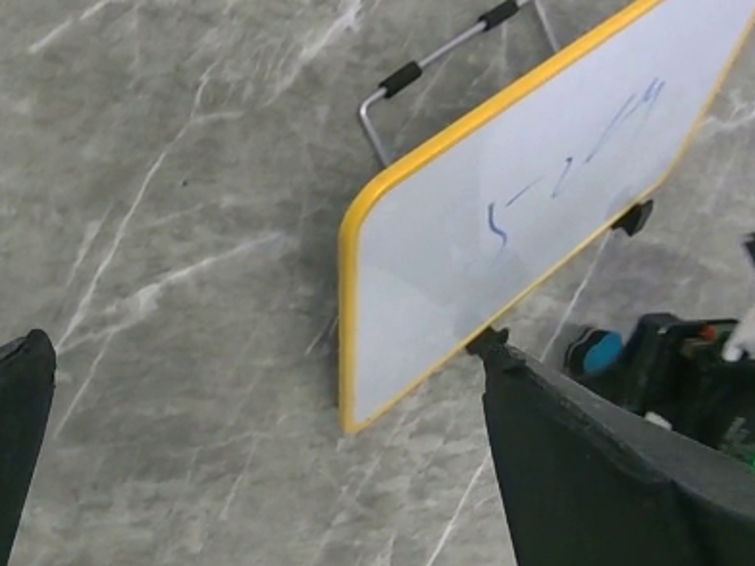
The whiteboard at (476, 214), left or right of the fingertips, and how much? Right: 8.3 centimeters.
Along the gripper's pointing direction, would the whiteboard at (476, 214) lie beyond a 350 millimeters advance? No.
